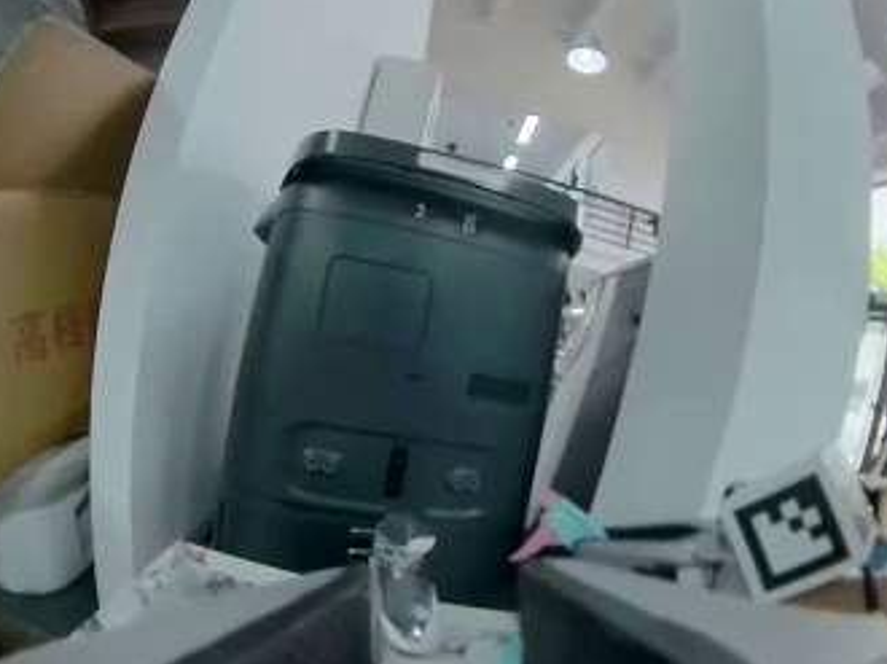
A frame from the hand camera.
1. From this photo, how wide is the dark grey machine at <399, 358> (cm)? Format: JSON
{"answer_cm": 50.8}
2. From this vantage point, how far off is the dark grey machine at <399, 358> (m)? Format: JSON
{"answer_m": 0.602}
